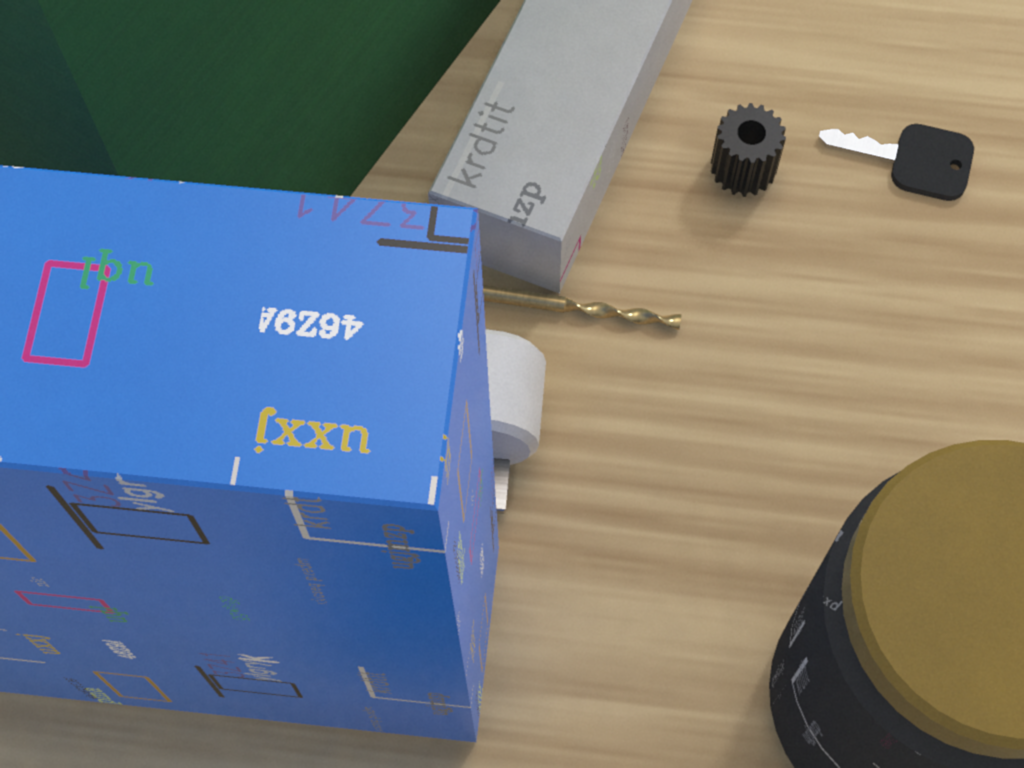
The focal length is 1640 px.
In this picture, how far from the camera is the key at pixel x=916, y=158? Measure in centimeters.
54.7 centimetres.
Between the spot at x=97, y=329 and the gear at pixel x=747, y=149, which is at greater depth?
The gear at pixel x=747, y=149.
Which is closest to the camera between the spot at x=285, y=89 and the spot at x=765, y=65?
The spot at x=285, y=89.
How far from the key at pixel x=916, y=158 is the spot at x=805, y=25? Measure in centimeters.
6.5 centimetres.
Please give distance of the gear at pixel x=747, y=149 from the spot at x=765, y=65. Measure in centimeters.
5.3 centimetres.
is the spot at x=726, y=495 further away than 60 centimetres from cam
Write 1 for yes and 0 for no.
0
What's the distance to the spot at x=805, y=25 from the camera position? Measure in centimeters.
57.2 centimetres.
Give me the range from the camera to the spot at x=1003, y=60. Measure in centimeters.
56.6 centimetres.
